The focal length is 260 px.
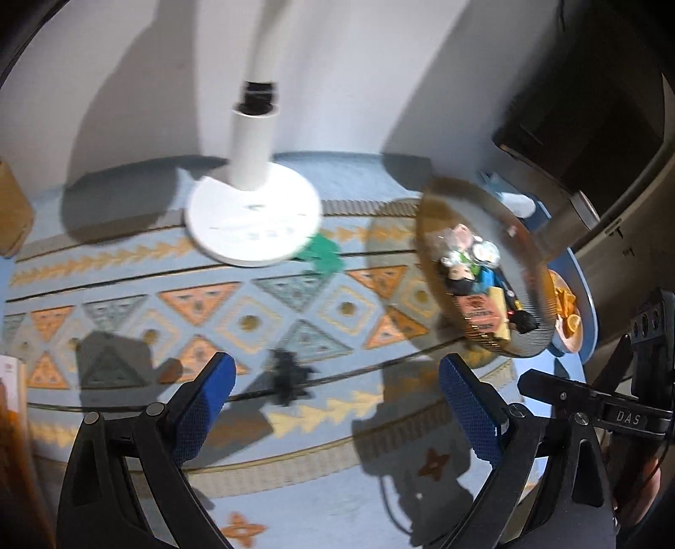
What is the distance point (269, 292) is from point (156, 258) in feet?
0.435

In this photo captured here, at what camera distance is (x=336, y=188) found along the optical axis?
35.0cm

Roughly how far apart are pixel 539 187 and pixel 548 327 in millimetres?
519

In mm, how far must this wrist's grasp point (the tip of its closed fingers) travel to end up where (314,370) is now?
111

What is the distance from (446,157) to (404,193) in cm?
13.1

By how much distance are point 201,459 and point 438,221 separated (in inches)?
16.33

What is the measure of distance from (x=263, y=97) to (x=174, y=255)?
0.183 meters

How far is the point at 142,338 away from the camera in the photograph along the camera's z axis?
0.624 ft

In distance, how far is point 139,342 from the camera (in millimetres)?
187

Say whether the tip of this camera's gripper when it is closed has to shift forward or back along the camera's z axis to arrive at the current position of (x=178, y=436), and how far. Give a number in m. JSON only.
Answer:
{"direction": "back", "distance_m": 0.071}

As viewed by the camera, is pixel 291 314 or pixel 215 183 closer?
pixel 291 314

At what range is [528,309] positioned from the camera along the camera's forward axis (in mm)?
328

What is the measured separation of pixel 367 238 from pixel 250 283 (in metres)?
0.156

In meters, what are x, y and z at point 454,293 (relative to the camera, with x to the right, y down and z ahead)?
(0.150, 0.014, 0.300)

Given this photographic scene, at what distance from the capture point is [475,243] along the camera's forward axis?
0.365m

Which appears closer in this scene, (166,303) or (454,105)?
(166,303)

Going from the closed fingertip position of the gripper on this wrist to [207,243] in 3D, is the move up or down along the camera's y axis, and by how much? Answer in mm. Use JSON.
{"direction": "up", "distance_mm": 73}

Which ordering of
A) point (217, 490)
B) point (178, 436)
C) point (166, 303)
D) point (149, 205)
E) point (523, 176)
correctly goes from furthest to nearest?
point (523, 176) → point (149, 205) → point (166, 303) → point (217, 490) → point (178, 436)

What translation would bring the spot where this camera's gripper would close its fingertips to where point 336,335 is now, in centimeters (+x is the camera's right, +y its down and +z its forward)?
(0.3, 1.8, 12.2)

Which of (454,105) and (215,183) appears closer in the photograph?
(215,183)

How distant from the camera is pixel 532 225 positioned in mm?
482

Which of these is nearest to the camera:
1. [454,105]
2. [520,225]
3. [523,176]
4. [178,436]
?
[178,436]

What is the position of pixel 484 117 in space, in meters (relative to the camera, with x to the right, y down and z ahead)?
(0.260, -0.284, 0.326)

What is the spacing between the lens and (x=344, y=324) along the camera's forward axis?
26.0 cm

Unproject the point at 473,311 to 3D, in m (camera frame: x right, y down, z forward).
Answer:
(0.162, 0.034, 0.270)

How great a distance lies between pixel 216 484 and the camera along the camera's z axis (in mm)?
152

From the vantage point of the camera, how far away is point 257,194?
0.931ft
